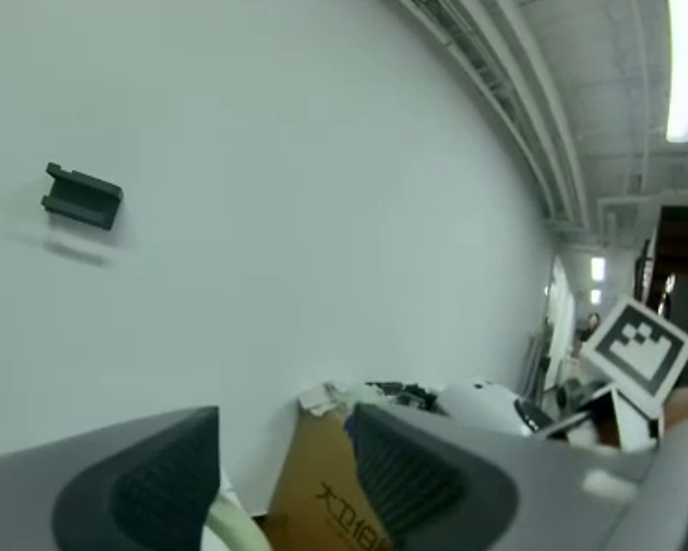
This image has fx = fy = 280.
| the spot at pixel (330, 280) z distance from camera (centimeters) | 98.1 |
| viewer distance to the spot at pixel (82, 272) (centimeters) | 48.3 |
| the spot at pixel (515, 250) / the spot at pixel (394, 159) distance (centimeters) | 177.7 |
